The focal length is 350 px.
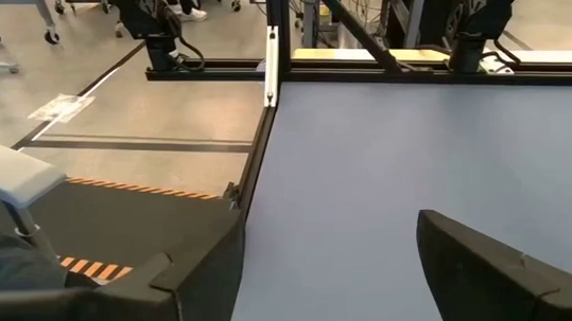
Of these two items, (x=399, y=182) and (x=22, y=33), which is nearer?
(x=399, y=182)

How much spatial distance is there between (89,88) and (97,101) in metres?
0.30

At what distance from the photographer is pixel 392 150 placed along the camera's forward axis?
1.613 feet

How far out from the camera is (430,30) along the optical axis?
6.772 feet

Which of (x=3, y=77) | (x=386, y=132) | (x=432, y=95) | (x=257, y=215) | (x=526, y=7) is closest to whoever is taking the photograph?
(x=257, y=215)

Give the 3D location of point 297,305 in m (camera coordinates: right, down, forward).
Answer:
(0.011, 0.134, 0.314)

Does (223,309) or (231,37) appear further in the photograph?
(231,37)

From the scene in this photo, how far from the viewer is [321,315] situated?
30.4cm

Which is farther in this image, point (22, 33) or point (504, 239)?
point (22, 33)

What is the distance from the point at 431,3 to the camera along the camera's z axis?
6.552ft

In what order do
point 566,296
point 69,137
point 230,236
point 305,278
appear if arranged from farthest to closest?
point 69,137, point 305,278, point 230,236, point 566,296

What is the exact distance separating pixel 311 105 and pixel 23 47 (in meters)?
4.24

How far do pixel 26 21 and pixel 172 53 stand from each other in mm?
4854

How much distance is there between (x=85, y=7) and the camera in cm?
475.6

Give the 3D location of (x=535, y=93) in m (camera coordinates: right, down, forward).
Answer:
(0.450, -0.121, 0.601)

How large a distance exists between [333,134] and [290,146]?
0.07 m

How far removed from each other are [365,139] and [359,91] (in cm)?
16.0

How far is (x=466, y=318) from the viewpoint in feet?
0.26

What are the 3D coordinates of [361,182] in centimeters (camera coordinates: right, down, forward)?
(9.8, 2.9, 44.2)

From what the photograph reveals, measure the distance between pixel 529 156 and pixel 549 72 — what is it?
291 mm

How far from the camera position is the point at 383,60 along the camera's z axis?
65.5 centimetres

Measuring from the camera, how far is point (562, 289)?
5.7 cm

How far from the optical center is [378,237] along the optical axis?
0.37m
